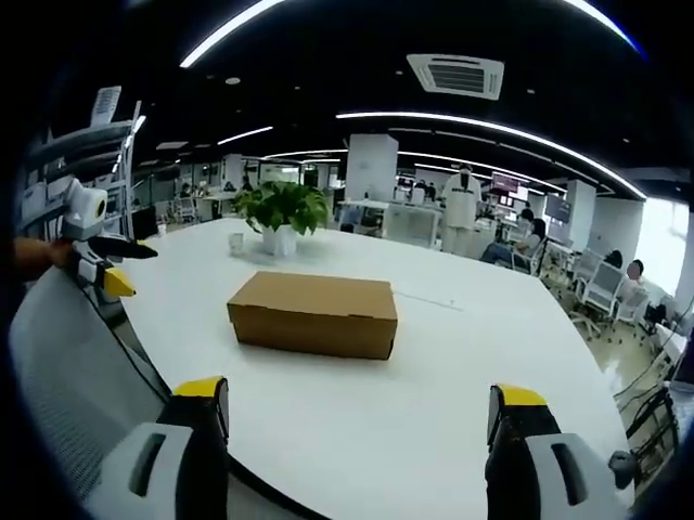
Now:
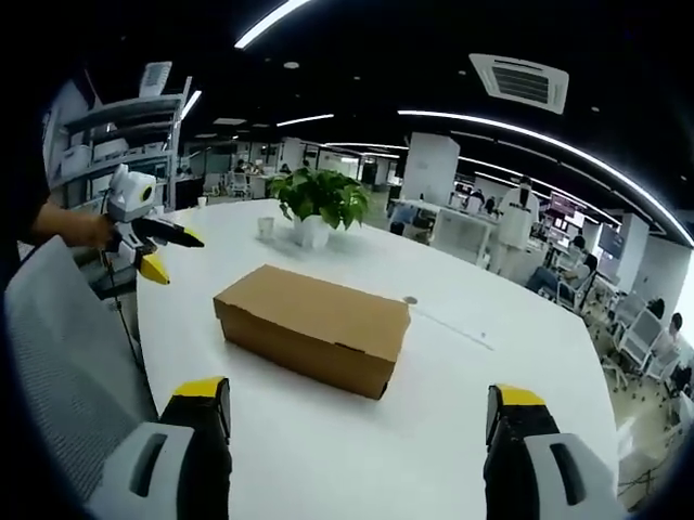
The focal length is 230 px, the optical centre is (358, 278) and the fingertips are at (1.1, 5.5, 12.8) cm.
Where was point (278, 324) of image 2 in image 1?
[293, 311]
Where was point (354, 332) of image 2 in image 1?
[357, 305]
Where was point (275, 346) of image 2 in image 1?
[290, 333]
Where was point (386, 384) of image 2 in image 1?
[392, 343]
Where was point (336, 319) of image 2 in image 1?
[339, 299]
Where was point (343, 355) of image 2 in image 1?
[354, 324]
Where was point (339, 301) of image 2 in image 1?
[336, 287]
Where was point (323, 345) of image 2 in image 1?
[335, 320]
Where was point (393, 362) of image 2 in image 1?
[396, 321]
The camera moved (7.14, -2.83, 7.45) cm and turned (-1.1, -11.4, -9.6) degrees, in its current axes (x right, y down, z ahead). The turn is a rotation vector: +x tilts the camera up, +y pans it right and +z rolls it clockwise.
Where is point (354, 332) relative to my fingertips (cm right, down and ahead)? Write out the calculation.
Same point in image 1: (357, 305)
Lens distortion: small
With the camera's turn undone = (357, 305) rotated by (1.1, 11.4, 9.6) degrees = (399, 304)
Parallax in x = 399 - 354 = 45 px
Pixels from centre = 399 - 358 = 41 px
Depth = (focal length * move right - pixels from centre * move ahead) / parallax = (230 * 7.14 - 41 * 7.45) / 45 = (1642.2 - 305.45) / 45 = 1336.75 / 45 = 29.7 cm
Right of the camera ≈ -0.5 cm
Down from the camera ≈ 7.2 cm
Offset = (right, down, depth) - fingertips = (-0.5, 7.2, 29.7) - (1.1, 5.5, 12.8) = (-1.6, 1.7, 16.9) cm
Between the fingers? no
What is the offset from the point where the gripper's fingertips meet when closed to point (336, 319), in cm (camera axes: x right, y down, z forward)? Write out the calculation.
Same point in image 1: (339, 299)
Lens distortion: small
With the camera's turn undone = (339, 299) rotated by (1.1, 11.4, 9.6) degrees = (382, 295)
Parallax in x = 382 - 336 = 46 px
Pixels from centre = 382 - 358 = 24 px
Depth = (focal length * move right - pixels from centre * move ahead) / parallax = (230 * 7.14 - 24 * 7.45) / 46 = (1642.2 - 178.8) / 46 = 1463.4 / 46 = 31.8 cm
Right of the camera = (x - centre x) * depth / focal length = (336 - 358) * 31.8 / 230 = -3.0 cm
Down from the camera = (y - centre y) * depth / focal length = (319 - 278) * 31.8 / 230 = 5.7 cm
Offset = (right, down, depth) - fingertips = (-3.0, 5.7, 31.8) - (1.1, 5.5, 12.8) = (-4.1, 0.2, 19.0) cm
Between the fingers? no
